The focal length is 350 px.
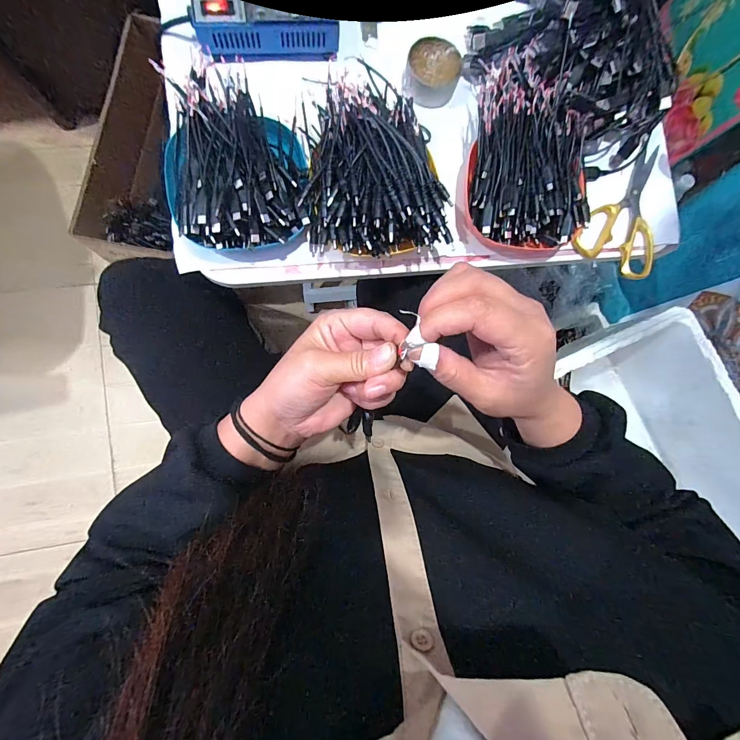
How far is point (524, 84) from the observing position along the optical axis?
0.369 metres

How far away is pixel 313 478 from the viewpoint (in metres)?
0.336

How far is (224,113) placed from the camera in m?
0.330

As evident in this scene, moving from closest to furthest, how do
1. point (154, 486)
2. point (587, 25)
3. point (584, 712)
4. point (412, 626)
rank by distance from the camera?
point (584, 712), point (412, 626), point (154, 486), point (587, 25)

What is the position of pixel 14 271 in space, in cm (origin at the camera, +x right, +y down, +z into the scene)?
(-87.9, -24.4, 87.2)

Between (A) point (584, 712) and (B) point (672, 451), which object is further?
(B) point (672, 451)

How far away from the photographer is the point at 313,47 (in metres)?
0.394

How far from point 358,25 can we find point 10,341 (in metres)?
1.052

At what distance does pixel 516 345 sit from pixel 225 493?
0.252 m

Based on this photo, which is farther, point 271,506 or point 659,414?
point 659,414

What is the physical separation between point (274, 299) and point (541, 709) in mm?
859

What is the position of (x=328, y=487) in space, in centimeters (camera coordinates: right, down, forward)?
(-4.0, 11.2, 33.7)

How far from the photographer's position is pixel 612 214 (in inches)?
16.95

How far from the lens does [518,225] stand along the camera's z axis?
0.365 m

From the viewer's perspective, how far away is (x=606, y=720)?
121 mm

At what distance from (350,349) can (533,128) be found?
319 millimetres

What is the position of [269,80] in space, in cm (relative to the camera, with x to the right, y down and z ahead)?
(-11.0, -31.5, 38.4)

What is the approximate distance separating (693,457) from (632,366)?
0.649 feet

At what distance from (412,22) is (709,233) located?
618mm

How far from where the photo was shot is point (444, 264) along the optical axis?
40.3 cm

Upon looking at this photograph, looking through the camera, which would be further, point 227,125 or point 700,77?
point 700,77

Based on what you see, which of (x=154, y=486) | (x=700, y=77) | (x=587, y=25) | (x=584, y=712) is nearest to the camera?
(x=584, y=712)

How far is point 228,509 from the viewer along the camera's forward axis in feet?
0.954
